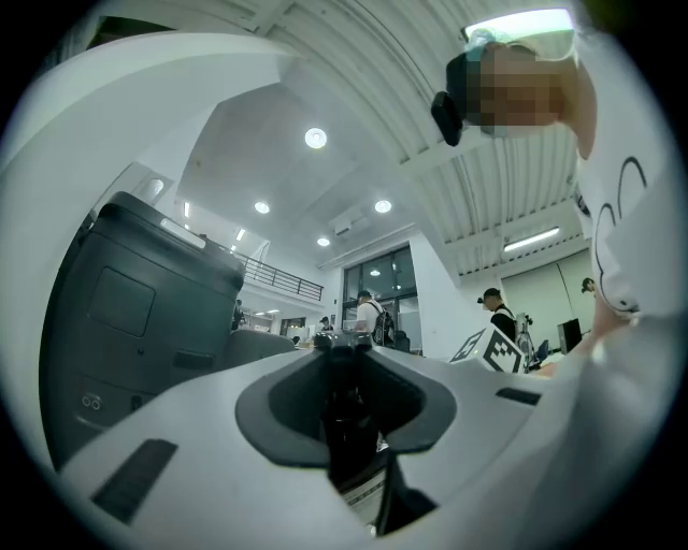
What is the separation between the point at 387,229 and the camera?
553.2 centimetres

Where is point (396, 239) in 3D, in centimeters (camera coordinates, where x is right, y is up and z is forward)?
(192.8, 105.6, 546.2)

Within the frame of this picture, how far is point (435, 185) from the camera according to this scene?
1732 mm

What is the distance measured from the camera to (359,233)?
19.062 feet

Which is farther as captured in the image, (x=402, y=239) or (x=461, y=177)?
(x=402, y=239)

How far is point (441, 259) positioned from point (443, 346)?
2323 millimetres

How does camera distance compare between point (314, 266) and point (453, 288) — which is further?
point (314, 266)

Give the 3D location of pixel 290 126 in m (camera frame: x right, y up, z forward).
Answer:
(-1.132, 3.228, 2.859)

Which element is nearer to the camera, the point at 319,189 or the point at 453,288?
the point at 453,288

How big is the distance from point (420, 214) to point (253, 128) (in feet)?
13.673

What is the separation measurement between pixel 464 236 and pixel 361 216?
3.325 m

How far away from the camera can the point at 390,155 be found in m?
1.344

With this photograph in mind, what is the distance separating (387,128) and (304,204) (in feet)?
13.246

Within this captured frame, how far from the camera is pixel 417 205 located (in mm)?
1802

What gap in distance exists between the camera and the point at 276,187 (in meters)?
4.315

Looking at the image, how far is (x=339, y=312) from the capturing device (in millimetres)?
6351

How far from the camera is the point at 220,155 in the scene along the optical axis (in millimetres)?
3241

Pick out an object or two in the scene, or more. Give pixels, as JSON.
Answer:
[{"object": "dispenser", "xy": [346, 431]}]
